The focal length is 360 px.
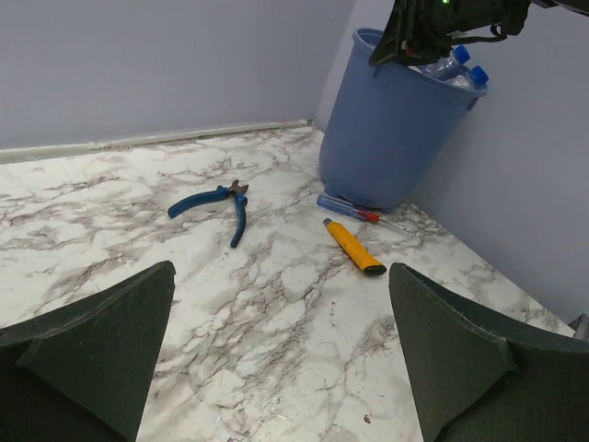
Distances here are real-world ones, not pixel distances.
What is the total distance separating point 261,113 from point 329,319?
54.9 cm

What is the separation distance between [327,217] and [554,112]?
42.5cm

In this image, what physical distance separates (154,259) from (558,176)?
67.5cm

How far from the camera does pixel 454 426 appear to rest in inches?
3.53

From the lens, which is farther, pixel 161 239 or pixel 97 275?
pixel 161 239

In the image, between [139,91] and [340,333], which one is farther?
[139,91]

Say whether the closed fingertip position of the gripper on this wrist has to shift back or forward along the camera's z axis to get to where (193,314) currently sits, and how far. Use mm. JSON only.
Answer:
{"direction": "forward", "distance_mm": 281}

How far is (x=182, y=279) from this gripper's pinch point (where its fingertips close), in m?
0.346

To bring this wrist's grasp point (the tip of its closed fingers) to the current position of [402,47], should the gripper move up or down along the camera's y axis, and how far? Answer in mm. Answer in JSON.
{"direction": "up", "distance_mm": 246}

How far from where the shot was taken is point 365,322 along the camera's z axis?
1.643ft

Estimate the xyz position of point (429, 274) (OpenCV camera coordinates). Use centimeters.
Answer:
(22.8, 8.5, 62.2)

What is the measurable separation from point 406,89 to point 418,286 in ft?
1.574

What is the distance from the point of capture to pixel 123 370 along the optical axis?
105mm

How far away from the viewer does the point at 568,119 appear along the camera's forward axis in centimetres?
59.6

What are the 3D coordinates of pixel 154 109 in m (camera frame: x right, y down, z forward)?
(-0.266, -0.216, 0.666)

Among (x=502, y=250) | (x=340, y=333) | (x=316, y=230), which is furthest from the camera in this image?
(x=502, y=250)

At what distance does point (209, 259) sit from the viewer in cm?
50.0

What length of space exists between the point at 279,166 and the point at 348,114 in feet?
0.615

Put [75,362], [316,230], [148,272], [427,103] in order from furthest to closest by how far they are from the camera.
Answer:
[316,230] > [427,103] > [148,272] > [75,362]

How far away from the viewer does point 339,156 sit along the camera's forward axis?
65.4 centimetres

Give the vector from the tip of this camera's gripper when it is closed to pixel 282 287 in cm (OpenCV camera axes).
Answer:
(-1.5, 6.8, 35.3)

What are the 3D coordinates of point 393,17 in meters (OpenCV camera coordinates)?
(0.127, -0.276, 0.474)

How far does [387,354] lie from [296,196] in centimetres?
32.6

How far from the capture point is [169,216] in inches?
21.07

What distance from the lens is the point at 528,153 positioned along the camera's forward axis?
64.7 centimetres

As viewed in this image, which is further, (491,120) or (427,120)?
(491,120)

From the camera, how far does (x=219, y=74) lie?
2.320 feet
